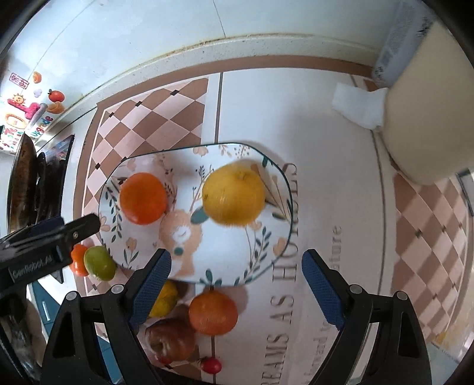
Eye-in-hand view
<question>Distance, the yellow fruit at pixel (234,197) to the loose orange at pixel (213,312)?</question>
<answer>Roughly 12 cm</answer>
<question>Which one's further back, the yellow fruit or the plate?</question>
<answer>The plate</answer>
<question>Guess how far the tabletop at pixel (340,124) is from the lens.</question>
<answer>Roughly 21 cm</answer>
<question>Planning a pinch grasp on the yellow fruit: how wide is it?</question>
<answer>Roughly 6 cm</answer>
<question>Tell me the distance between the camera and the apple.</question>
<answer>Roughly 16 cm</answer>
